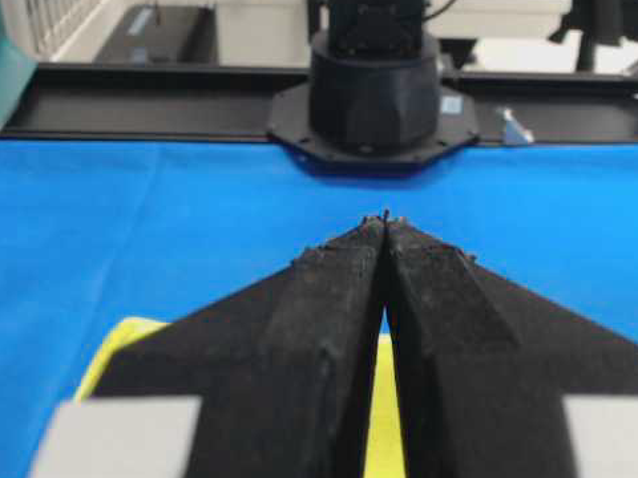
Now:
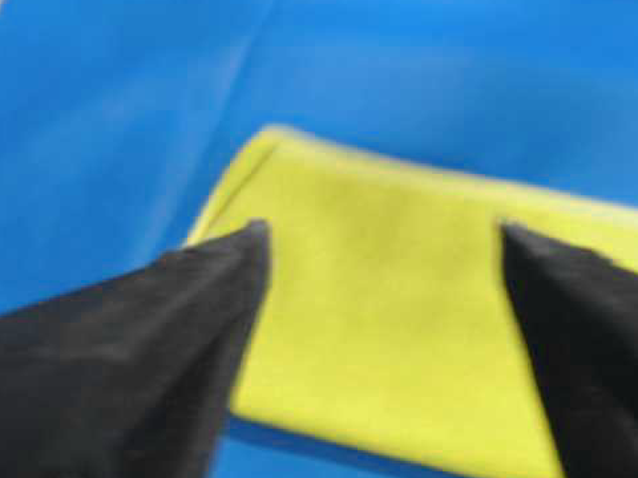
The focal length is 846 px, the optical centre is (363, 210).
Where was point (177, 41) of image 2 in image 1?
[53, 271]
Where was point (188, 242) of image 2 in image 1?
[72, 401]
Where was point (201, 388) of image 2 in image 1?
on the gripper
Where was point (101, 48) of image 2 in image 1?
out of view
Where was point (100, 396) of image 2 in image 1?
on the gripper
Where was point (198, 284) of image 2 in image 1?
on the gripper
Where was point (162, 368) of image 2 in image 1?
on the gripper
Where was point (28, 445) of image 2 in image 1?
on the gripper
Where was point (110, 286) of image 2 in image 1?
on the gripper
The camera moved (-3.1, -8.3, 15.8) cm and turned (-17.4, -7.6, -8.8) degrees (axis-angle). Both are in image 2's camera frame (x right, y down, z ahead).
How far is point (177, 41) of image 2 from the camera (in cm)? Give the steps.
Match in image 1: (53, 271)
Lens distortion: small
Without the rotation = (53, 271) rotated by (17.4, 7.6, 8.8) degrees = (182, -26)
Shift in y = -26 - 41 = -67 px
Pixels from centre = -26 - 210 = -236 px
Depth = (focal length * move down - pixels from centre * move ahead) / shift = (846 * (-8.3) - (-236) * 15.8) / (-67) = (-7021.8 - (-3728.8)) / (-67) = -3293 / (-67) = 49.1 cm
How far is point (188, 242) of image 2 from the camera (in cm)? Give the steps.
Match in image 1: (72, 401)
Lens distortion: small
Without the rotation = (72, 401) rotated by (17.4, 7.6, 8.8) degrees = (191, 103)
Shift in y = 103 - 242 = -139 px
Pixels from centre = 103 - 210 = -107 px
Depth = (focal length * move down - pixels from centre * move ahead) / shift = (846 * (-8.3) - (-107) * 15.8) / (-139) = (-7021.8 - (-1690.6)) / (-139) = -5331.2 / (-139) = 38.4 cm
